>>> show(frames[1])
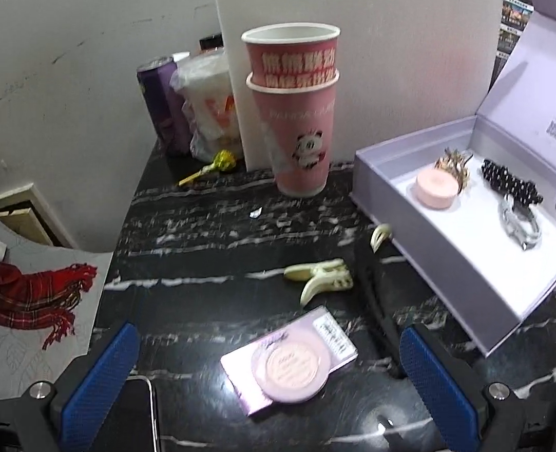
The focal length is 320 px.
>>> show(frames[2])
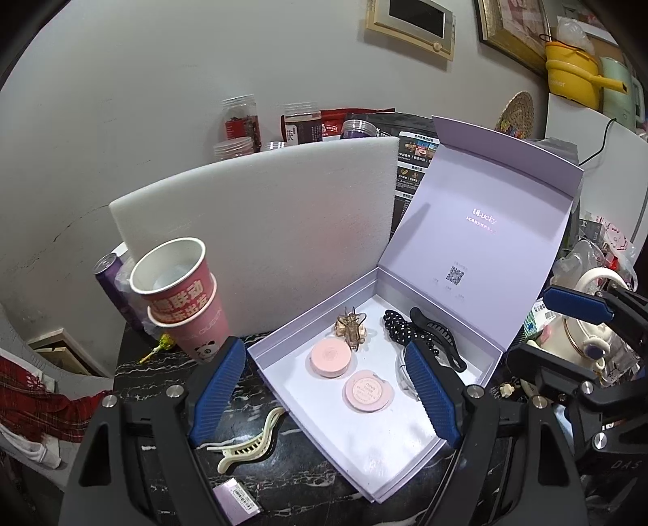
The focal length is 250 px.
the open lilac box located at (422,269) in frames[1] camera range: 26.5 cm.
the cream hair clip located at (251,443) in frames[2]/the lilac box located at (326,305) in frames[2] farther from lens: The lilac box.
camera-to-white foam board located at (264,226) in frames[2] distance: 26.6 cm.
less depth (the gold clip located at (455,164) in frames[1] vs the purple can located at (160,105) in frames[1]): The gold clip.
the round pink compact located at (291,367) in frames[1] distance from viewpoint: 19.6 cm.
